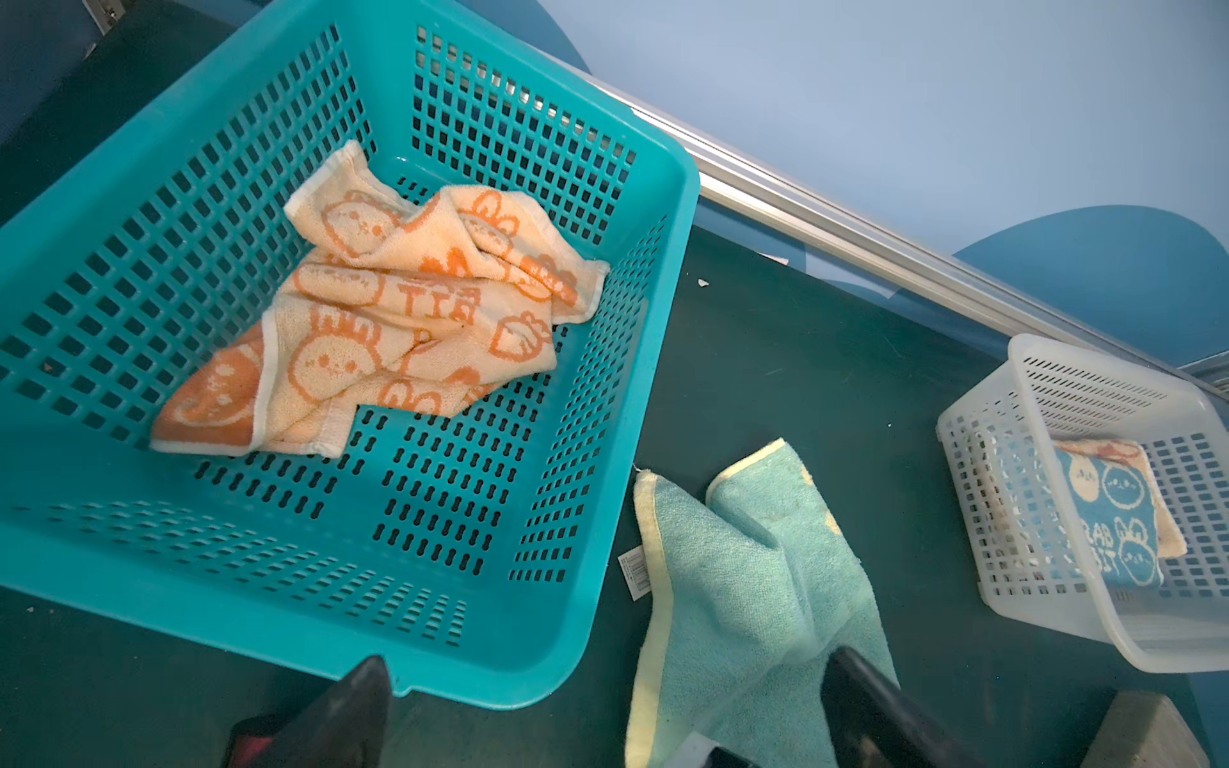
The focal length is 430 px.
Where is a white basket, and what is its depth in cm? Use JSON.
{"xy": [1060, 393], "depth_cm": 45.6}
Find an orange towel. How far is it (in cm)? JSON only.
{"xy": [424, 299], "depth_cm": 27.6}
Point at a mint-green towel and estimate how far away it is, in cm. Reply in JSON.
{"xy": [762, 587], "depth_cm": 32.6}
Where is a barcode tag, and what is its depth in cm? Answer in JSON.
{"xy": [634, 558], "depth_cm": 30.9}
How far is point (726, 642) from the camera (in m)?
0.31
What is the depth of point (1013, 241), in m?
0.43
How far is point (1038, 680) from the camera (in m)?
0.40
